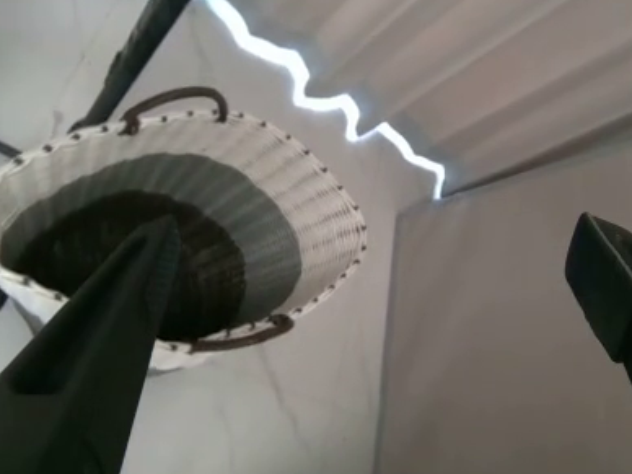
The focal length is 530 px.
Question: What's the range from the camera to the surface at (8, 321)?
(a) 37 inches
(b) 20 inches
Answer: (a)

Question: Quick one: the surface at (561, 72) nearer the lens than the surface at (8, 33)?
(a) No
(b) Yes
Answer: (a)

Question: What is the depth separation between the surface at (181, 321) and the surface at (302, 92), the farther of the two?
(a) 42 inches
(b) 30 inches
(c) 21 inches
(d) 15 inches
Answer: (c)

Question: Guess how far the surface at (264, 424) is from the lens.
(a) 46 inches
(b) 21 inches
Answer: (a)

Question: If I'm looking through this camera, how far away is the surface at (535, 303)?
(a) 11 inches
(b) 18 inches
(c) 46 inches
(d) 28 inches
Answer: (c)

